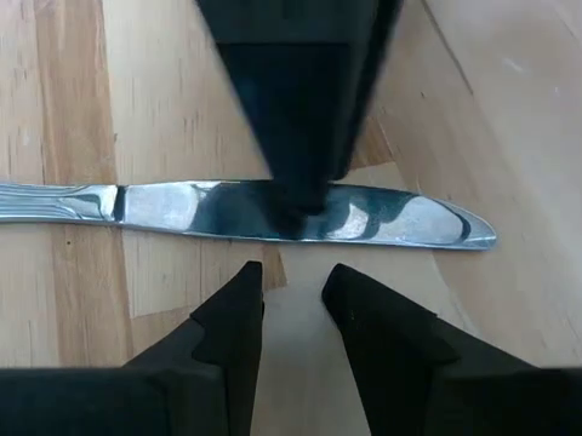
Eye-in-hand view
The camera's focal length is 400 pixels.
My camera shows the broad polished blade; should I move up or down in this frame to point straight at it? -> Up.
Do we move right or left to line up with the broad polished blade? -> Left.
